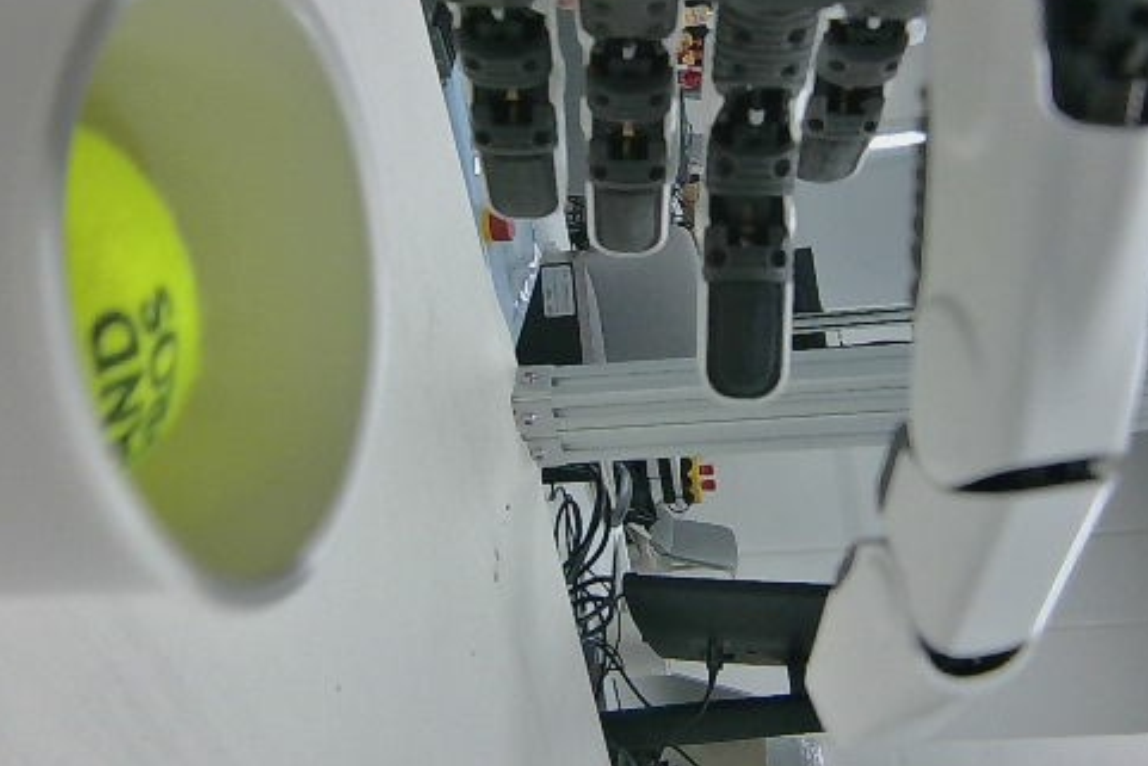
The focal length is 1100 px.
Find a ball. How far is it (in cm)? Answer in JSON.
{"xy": [137, 316], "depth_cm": 13.3}
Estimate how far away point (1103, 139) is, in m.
0.072
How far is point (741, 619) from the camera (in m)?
1.123
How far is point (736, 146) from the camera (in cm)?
21.2
